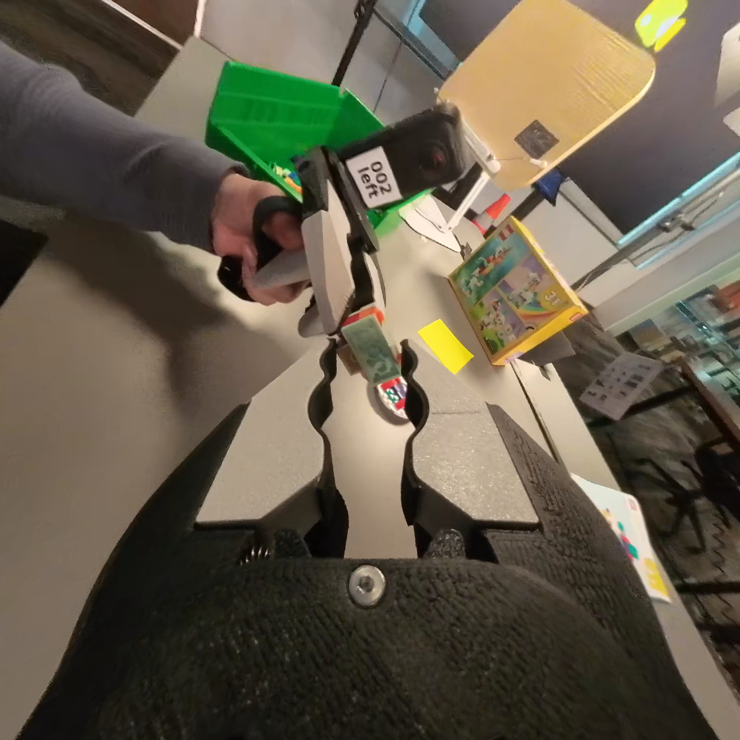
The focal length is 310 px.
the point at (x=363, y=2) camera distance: 76.0cm
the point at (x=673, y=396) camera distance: 203.0cm
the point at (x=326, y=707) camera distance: 3.9cm
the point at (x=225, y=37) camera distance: 203.9cm
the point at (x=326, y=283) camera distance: 14.1cm
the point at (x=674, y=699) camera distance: 4.2cm
